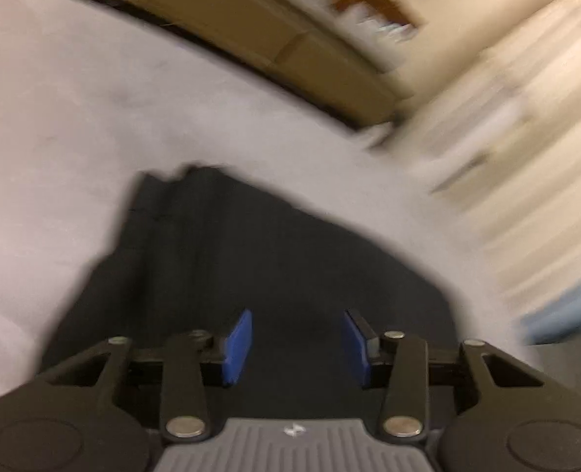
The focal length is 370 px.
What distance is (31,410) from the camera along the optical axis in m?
0.055

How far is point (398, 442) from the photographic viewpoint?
5.6 cm

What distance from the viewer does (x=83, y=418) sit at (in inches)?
2.24

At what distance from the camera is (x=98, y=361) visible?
8.2 cm

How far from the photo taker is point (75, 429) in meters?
0.054

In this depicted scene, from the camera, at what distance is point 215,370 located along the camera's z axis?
3.50 inches

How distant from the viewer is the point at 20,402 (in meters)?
0.057

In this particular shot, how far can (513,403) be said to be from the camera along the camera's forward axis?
0.191 feet
